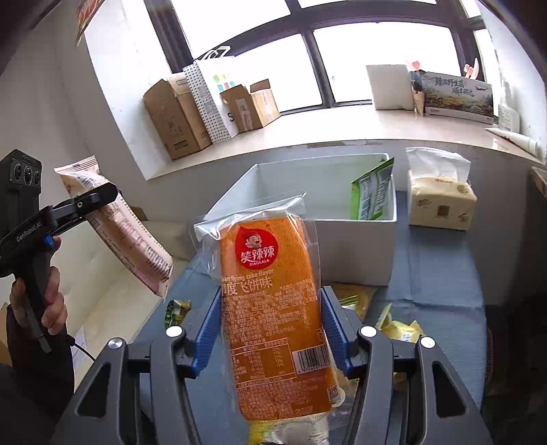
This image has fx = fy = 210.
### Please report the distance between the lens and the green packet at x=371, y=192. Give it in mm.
About 279 mm.

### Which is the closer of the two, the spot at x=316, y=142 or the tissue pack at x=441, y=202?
The tissue pack at x=441, y=202.

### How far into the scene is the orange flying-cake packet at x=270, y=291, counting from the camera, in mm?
About 109 mm.

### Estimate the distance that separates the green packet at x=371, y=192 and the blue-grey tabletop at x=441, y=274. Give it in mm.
About 173 mm.

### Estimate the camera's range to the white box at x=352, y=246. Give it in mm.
About 245 mm.

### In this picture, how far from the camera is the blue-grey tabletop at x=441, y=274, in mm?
About 240 mm.

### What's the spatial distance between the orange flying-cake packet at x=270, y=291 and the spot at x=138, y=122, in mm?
About 1048 mm.

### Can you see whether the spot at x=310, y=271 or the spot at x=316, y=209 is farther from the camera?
The spot at x=316, y=209.

